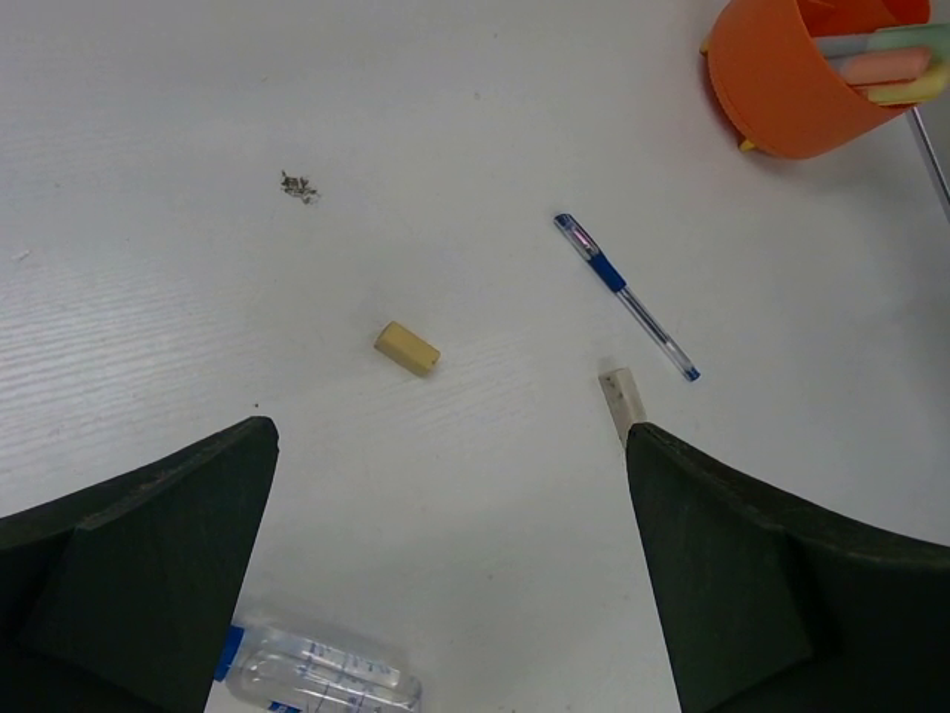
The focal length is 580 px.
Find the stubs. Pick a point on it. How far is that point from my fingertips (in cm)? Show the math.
Where the fingertips would meet: at (447, 431), depth ~ 14.9 cm
Stubs: at (404, 349), depth ~ 31.0 cm
Forward = object depth - fingertip depth = 31.0 - 14.9 = 16.1 cm
Right of the fingertips ~ -2.9 cm
Down from the fingertips ~ -2.5 cm
Distance = sqrt(forward**2 + right**2 + down**2) = sqrt(16.1**2 + (-2.9)**2 + (-2.5)**2) = 16.5 cm
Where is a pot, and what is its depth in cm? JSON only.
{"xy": [787, 89], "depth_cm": 40.5}
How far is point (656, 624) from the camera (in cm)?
36.2
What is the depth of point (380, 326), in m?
0.328
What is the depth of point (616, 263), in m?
0.400
